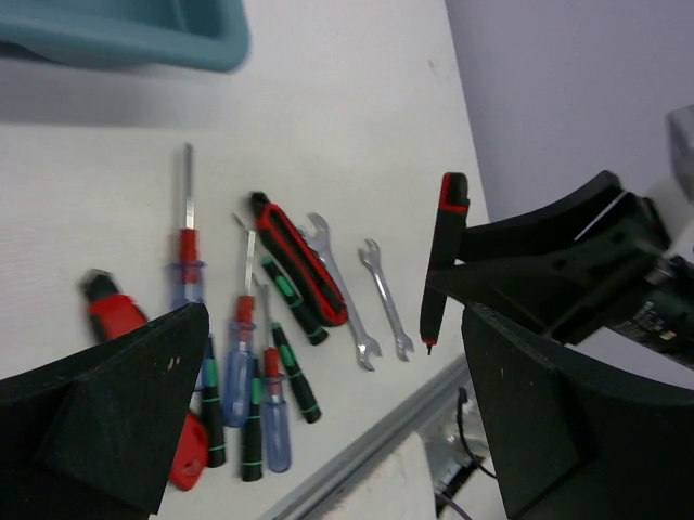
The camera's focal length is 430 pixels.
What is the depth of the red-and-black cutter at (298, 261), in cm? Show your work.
True span: about 15.3 cm
Endpoints: (250, 195), (342, 323)
Span in the image = sqrt((342 - 250)^2 + (323 - 195)^2) = 158 px
Depth = focal length * true span / span in the image = 430 * 15.3 / 158 = 41.6 cm
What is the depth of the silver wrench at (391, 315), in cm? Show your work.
True span: about 15.6 cm
Endpoints: (365, 241), (407, 360)
Span in the image = sqrt((407 - 365)^2 + (360 - 241)^2) = 126 px
Depth = focal length * true span / span in the image = 430 * 15.6 / 126 = 53.2 cm
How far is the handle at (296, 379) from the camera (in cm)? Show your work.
True span: about 9.8 cm
Endpoints: (273, 324), (315, 422)
Span in the image = sqrt((315 - 273)^2 + (422 - 324)^2) = 107 px
Depth = focal length * true span / span in the image = 430 * 9.8 / 107 = 39.4 cm
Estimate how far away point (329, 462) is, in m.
0.412
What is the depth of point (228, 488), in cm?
32.8
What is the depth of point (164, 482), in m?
0.117
